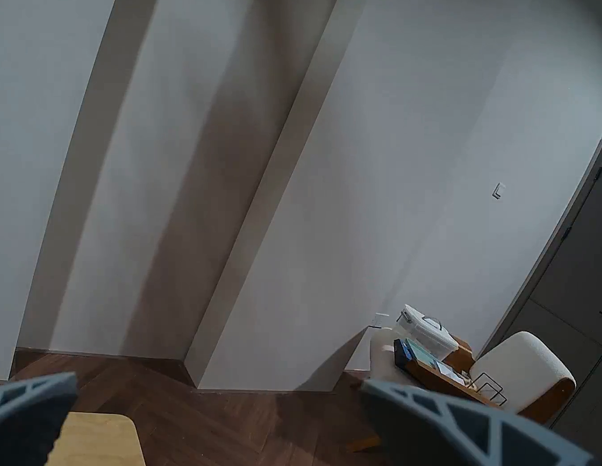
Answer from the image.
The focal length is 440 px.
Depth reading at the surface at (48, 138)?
1.13 metres
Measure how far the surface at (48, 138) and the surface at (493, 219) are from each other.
2.50 metres
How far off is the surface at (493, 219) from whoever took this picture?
2.76 metres
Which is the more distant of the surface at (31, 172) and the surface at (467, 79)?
The surface at (467, 79)
